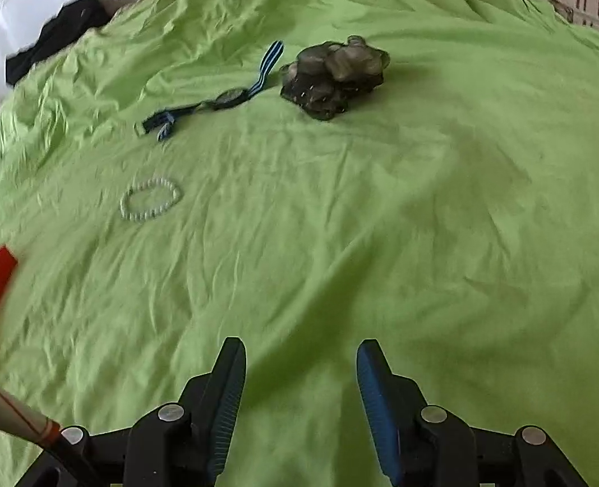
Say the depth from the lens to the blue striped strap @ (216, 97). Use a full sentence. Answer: The distance between the camera and the blue striped strap @ (216, 97) comes out to 40.1 cm.
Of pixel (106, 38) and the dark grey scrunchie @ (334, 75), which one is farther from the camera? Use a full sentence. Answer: Of the dark grey scrunchie @ (334, 75) and pixel (106, 38), the one with the larger depth is pixel (106, 38).
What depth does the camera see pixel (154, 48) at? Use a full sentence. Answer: In camera coordinates, pixel (154, 48) has a depth of 43.0 cm.
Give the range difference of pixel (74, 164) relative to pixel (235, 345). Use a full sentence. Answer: Compared with pixel (235, 345), pixel (74, 164) is farther from the lens by 31.2 cm.
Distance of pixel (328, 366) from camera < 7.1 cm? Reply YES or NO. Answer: NO.
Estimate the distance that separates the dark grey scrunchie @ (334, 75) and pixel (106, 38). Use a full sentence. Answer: As the crow flies, the dark grey scrunchie @ (334, 75) to pixel (106, 38) is 47.4 cm.
